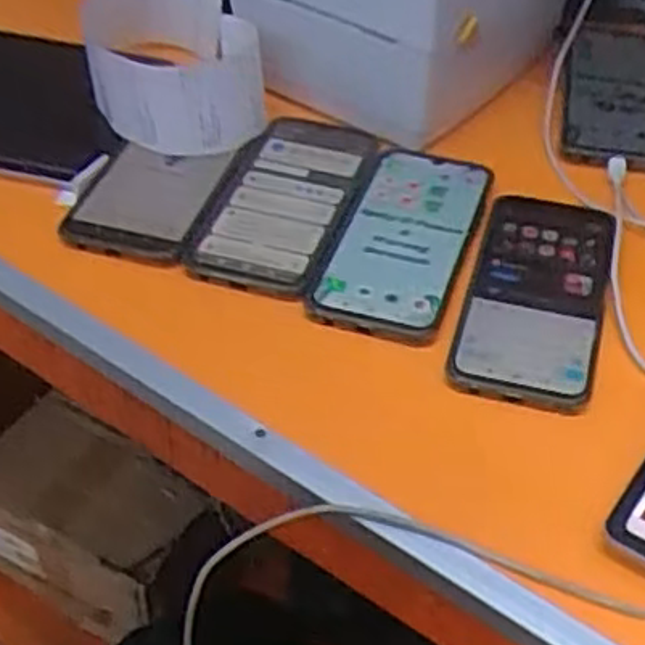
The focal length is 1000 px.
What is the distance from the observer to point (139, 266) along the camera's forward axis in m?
0.61

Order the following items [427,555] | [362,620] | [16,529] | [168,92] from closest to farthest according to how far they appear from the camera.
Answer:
[427,555] → [168,92] → [362,620] → [16,529]

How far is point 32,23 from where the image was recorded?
0.76m

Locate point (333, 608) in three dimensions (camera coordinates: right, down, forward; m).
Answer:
(0.010, 0.248, 0.853)

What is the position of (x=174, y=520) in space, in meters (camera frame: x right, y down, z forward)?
(-0.162, 0.216, 1.094)

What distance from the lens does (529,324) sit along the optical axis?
573 millimetres

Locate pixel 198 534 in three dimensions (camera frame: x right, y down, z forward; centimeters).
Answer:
(-13.3, 22.9, 107.7)

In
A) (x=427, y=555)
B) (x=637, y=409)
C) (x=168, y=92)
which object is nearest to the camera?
(x=427, y=555)

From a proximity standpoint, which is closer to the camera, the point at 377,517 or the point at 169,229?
the point at 377,517

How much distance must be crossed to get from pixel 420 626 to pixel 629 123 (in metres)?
0.43

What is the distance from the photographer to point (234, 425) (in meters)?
0.53

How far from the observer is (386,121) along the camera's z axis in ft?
2.36

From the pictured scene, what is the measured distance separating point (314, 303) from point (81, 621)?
751 mm

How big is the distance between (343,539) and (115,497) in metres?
0.67

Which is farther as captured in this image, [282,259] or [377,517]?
[282,259]

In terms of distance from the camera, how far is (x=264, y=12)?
71.1 cm

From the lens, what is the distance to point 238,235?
62.3cm

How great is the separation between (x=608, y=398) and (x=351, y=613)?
0.41m

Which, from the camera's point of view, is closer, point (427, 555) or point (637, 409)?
point (427, 555)

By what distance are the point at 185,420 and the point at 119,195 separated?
0.18 m

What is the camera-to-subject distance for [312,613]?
864 millimetres

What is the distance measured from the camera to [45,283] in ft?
1.96

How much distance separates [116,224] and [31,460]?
1.850 feet
